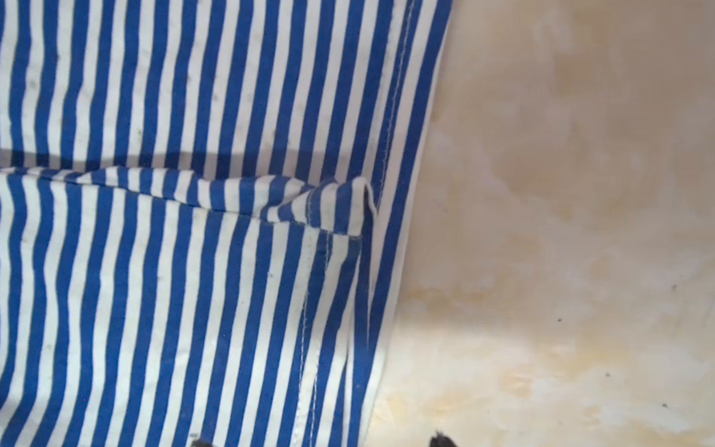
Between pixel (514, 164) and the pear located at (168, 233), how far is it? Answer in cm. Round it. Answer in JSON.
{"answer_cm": null}
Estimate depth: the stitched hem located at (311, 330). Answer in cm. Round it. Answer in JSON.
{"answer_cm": 14}
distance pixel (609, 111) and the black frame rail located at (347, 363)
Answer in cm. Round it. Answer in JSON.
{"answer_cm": null}
